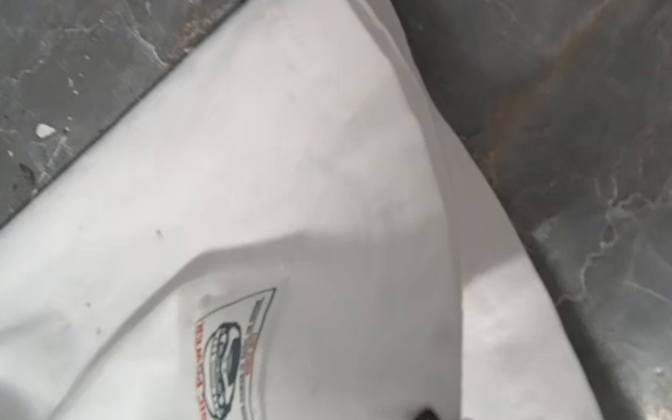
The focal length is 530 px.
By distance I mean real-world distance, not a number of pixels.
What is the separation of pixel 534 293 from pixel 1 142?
20.9 cm

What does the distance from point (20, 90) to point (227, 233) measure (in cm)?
10.9

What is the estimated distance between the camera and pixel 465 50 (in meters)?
0.137

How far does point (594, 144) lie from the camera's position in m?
0.125

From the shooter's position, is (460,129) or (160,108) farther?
(160,108)

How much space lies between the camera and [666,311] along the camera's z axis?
0.123 m

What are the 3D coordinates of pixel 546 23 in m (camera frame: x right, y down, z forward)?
(0.054, -0.045, 0.125)

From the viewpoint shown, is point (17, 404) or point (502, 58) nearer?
point (502, 58)

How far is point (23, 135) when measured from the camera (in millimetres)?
232

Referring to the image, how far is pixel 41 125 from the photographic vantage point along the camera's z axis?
226mm

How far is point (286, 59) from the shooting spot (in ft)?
0.492

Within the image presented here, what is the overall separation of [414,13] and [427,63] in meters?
0.014

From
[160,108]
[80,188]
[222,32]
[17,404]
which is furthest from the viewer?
[17,404]

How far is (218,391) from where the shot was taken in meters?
0.179

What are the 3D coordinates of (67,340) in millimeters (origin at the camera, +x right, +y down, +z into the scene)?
(-92, 42, 226)

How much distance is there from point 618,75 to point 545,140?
0.079 feet

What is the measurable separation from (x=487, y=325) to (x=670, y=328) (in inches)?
1.87

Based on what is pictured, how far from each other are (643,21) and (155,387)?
18.1 cm

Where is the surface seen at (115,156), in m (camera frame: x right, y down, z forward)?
(-0.070, -0.018, 0.197)

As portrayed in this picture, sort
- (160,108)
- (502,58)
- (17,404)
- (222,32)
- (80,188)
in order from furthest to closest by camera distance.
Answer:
1. (17,404)
2. (80,188)
3. (160,108)
4. (222,32)
5. (502,58)

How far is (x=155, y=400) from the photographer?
0.655ft

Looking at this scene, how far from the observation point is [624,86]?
4.64 inches
